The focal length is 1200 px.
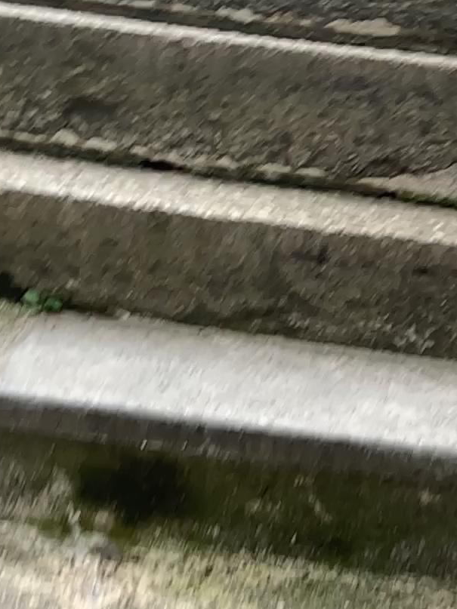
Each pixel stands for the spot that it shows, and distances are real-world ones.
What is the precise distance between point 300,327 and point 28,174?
392 mm

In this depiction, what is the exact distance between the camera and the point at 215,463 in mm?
1205

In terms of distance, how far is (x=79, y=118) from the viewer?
5.49 feet

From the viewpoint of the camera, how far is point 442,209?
1599 millimetres

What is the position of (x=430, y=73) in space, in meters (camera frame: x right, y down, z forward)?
(0.27, -0.31, 1.63)

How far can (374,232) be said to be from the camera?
1.42 meters

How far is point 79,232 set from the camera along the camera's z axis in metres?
1.44

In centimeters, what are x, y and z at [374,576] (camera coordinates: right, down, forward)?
(15, 28, 120)

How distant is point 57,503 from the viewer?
1.23 metres

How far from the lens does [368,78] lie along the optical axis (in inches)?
64.3

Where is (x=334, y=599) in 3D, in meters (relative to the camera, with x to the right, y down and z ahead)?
(0.10, 0.29, 1.17)

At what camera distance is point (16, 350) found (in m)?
1.32

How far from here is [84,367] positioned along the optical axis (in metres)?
1.29
